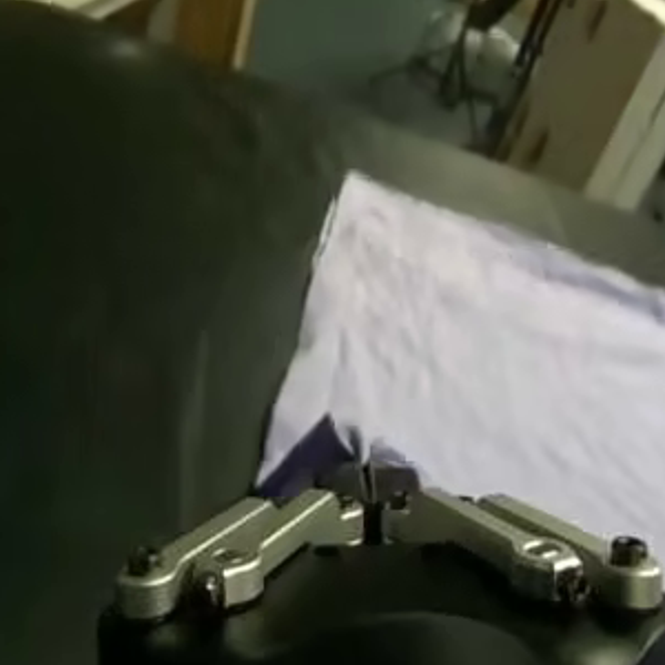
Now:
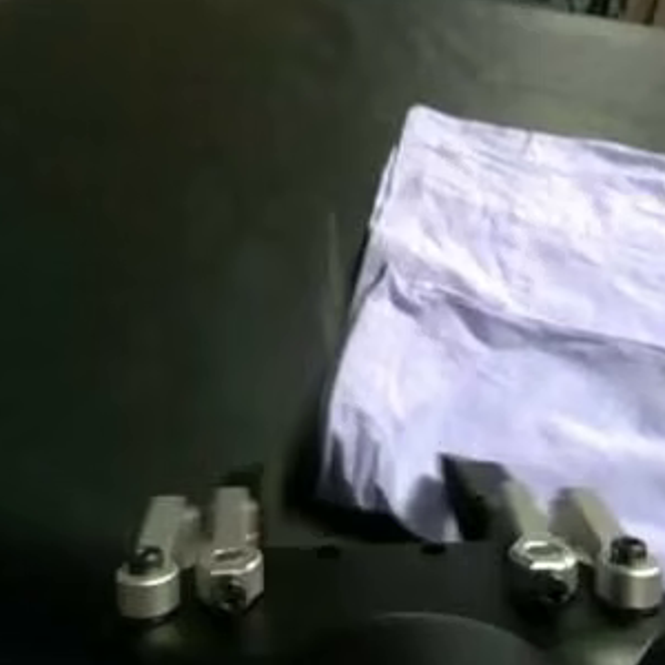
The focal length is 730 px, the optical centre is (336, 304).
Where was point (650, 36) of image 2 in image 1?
[532, 185]
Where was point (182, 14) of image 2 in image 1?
[90, 90]
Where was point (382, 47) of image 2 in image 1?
[284, 157]
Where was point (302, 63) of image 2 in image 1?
[203, 161]
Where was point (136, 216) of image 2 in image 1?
[1, 306]
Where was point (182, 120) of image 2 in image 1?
[70, 206]
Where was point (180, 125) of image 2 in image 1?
[67, 210]
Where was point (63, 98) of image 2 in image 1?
out of view
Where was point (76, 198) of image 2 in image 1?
out of view
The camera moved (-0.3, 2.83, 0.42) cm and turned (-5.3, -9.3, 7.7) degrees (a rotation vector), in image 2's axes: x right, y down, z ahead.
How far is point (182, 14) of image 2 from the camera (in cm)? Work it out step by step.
In image 1: (90, 90)
Lens distortion: small
With the camera's turn undone = (90, 90) rotated by (5.3, 9.3, -7.7) degrees = (181, 53)
Disparity in y = 53 - 14 = 39 px
Pixels from centre = 53 - 304 = -251 px
Depth = (focal length * move down - pixels from centre * move ahead) / disparity = (730 * 2.83 - (-251) * 0.42) / 39 = (2065.9 - (-105.42)) / 39 = 2171.32 / 39 = 55.7 cm
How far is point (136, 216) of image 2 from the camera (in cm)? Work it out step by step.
In image 1: (1, 306)
Lens distortion: small
With the camera's turn undone = (1, 306) rotated by (5.3, 9.3, -7.7) degrees = (134, 275)
Disparity in y = 275 - 216 = 59 px
Pixels from centre = 275 - 304 = -29 px
Depth = (focal length * move down - pixels from centre * move ahead) / disparity = (730 * 2.83 - (-29) * 0.42) / 59 = (2065.9 - (-12.18)) / 59 = 2078.08 / 59 = 35.2 cm
